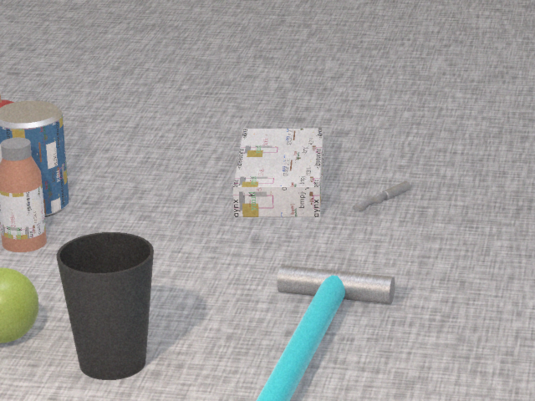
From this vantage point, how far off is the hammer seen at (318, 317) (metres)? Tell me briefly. 1.57 m.
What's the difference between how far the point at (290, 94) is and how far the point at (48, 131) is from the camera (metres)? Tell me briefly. Roughly 0.35 m.
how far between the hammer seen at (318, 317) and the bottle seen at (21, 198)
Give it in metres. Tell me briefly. 0.36 m or so.
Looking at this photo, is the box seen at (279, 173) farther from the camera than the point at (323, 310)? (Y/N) Y
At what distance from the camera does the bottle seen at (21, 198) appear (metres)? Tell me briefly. Roughly 1.74 m.
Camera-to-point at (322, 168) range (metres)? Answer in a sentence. That's 1.91 m.
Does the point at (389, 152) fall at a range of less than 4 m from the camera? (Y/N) Y
